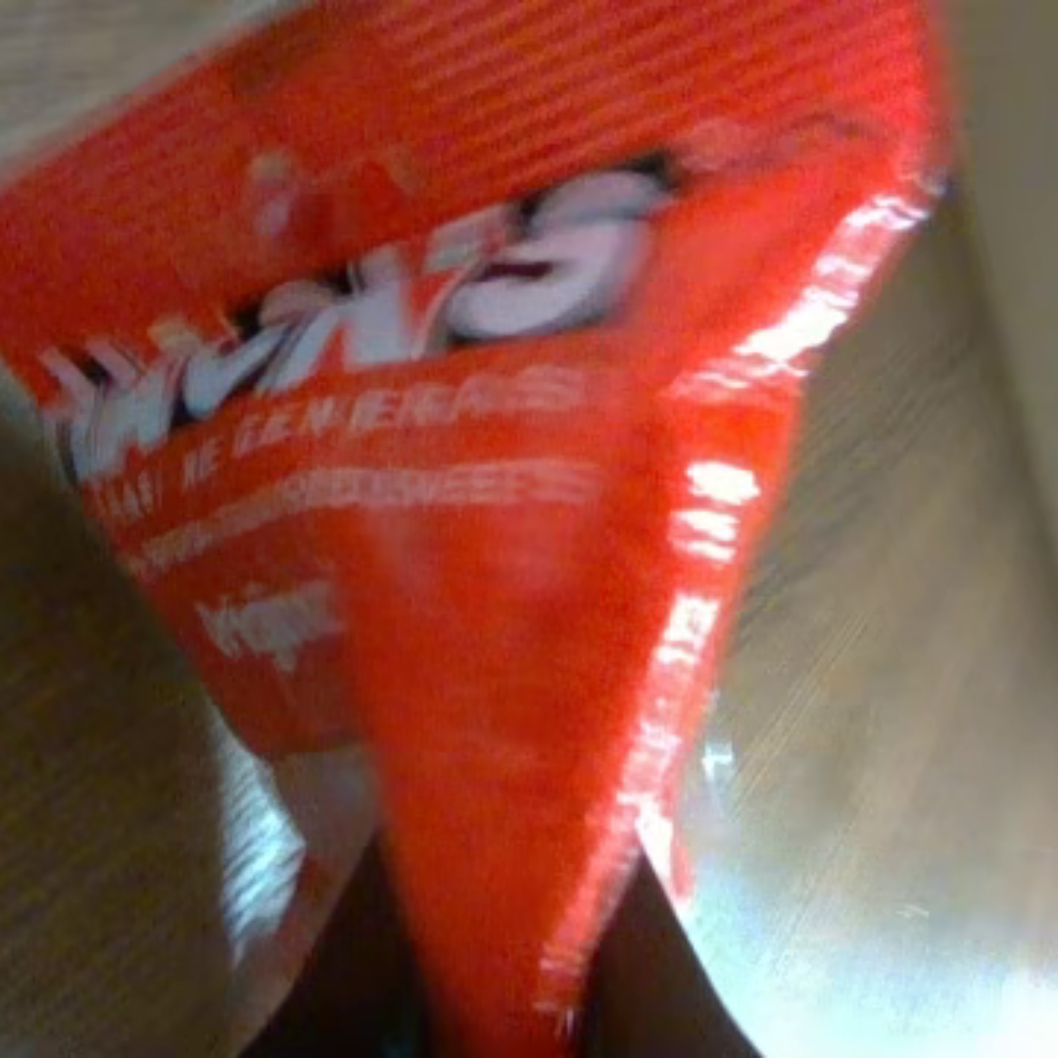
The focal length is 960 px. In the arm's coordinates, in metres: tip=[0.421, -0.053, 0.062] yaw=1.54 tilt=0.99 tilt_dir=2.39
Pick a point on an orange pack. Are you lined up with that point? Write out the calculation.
Orange pack: pixel (404, 304)
Going straight down, the gripper lands at: (163, 834)
Error right in the image ≈ -0.024 m (measured parallel to the ground, though from here the point appears right of the landing spot)
Error up in the image ≈ 0.049 m
Image right, in the arm's axes = (cos(yaw), sin(yaw)) = (cos(1.54), sin(1.54)) = (0.031, 1.000)
Image up, in the arm's axes = (-sin(yaw), cos(yaw)) = (-1.000, 0.031)
Move = error right · image right + error up · image up = -0.024 · (0.031, 1.000) + 0.049 · (-1.000, 0.031) = (-0.050, -0.022) m
New position = tip + move = (0.421, -0.053) + (-0.050, -0.022) = (0.371, -0.075) m
Length of the move = √((-0.050)² + (-0.022)²) = 0.055 m
Lined up (within 0.02 m)? 0.055 ≥ 0.02, so no
